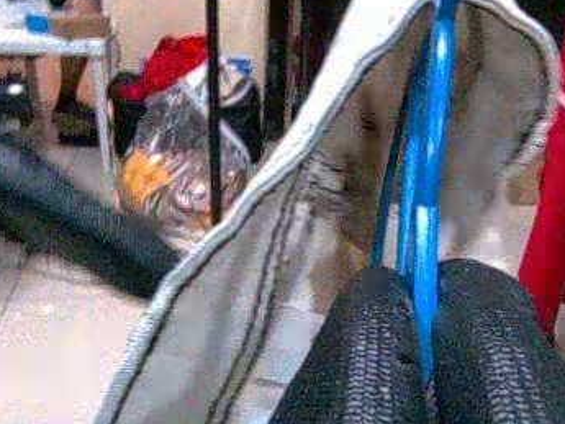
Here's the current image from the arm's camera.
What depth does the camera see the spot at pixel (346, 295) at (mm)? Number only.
79
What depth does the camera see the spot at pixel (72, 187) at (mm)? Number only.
150
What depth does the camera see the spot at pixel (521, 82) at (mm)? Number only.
128
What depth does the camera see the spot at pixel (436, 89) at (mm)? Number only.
100
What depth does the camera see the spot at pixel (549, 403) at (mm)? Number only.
60
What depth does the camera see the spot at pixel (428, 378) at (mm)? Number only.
75
